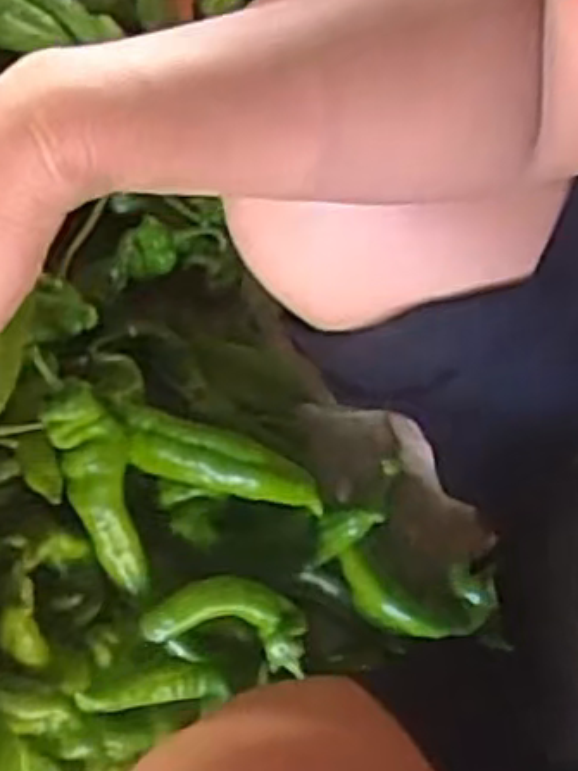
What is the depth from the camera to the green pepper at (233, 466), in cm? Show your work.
Opposite edges: (130, 437), (320, 493)
True size parallel to the image plane ≈ 13.7 cm
Size in the image = √((320 − 130)² + (493 − 437)²) = 198 px
Focal length ≈ 1090 px
Distance from the camera = focal length × true size ÷ size in the image = 1090 × 13.7 ÷ 198 = 75.4 cm
